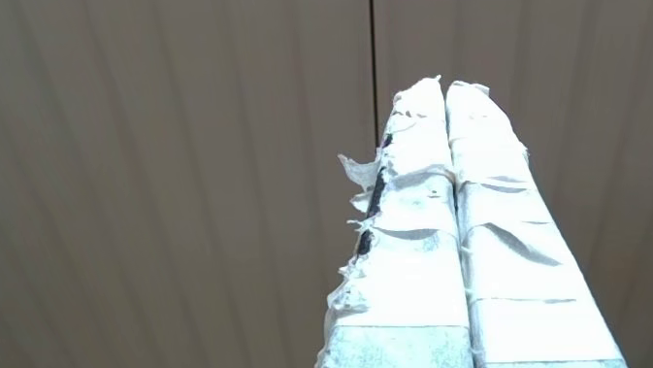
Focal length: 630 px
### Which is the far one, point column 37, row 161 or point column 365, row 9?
That would be point column 37, row 161.

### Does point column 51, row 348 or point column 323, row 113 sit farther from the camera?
It would be point column 51, row 348.

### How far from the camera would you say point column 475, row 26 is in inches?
16.7 in or so.

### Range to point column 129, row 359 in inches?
27.8 in.

